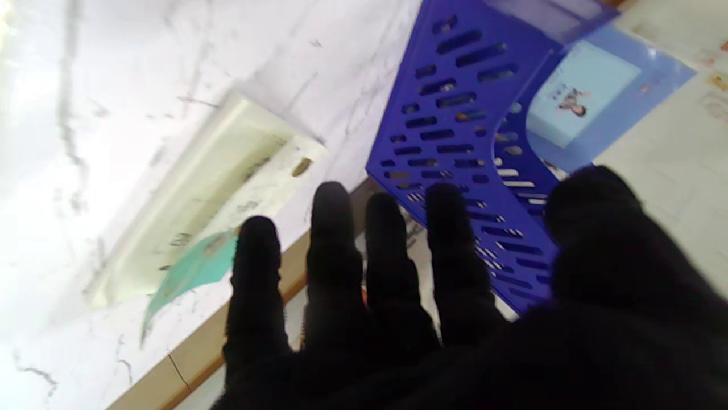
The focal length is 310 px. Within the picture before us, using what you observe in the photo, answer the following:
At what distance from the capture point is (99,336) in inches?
11.42

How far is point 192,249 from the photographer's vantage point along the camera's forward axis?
0.31 meters

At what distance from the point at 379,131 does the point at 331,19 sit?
19.0cm

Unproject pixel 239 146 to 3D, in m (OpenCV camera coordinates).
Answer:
(-0.097, -0.049, 0.257)

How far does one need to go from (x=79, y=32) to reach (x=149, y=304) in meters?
0.27

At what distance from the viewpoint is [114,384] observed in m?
0.38

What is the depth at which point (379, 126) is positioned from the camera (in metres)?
0.41

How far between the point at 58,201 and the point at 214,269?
0.20 m

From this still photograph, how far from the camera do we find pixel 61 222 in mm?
186

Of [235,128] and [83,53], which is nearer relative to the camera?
[83,53]

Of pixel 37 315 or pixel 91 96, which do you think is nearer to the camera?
pixel 91 96

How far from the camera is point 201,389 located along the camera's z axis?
57.4cm

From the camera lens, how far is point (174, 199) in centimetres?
24.4

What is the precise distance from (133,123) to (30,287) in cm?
13.4

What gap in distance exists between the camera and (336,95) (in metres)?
0.31

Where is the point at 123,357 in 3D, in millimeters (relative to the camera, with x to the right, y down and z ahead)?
(-265, 174, 351)

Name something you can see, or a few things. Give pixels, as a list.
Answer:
- holder [472,148]

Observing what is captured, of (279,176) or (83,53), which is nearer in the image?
(83,53)
